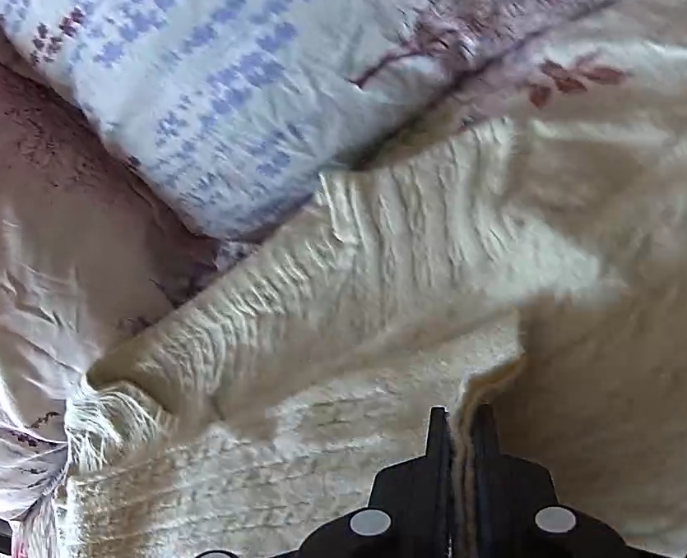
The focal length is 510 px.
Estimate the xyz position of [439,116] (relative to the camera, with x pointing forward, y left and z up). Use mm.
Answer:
(236, -45, 80)

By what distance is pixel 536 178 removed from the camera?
0.534ft

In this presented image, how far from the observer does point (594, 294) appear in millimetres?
121

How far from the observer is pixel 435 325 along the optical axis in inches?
6.46

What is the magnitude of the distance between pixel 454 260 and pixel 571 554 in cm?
12.7

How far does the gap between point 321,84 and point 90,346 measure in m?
0.207

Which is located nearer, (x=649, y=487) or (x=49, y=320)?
(x=649, y=487)

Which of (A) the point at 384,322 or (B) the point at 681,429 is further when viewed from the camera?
(A) the point at 384,322

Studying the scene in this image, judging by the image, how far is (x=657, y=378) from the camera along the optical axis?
101 mm

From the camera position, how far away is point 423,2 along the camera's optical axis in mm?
181

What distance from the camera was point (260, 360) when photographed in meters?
0.246

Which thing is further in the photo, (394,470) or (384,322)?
(384,322)

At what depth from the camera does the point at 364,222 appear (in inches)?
8.83

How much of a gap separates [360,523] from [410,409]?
64 millimetres

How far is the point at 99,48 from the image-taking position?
201 millimetres

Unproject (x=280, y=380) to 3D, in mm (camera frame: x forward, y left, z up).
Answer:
(217, 28, -43)

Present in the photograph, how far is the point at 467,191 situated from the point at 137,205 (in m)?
0.200

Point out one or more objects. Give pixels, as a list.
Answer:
- cream cable-knit sweater [628, 320]
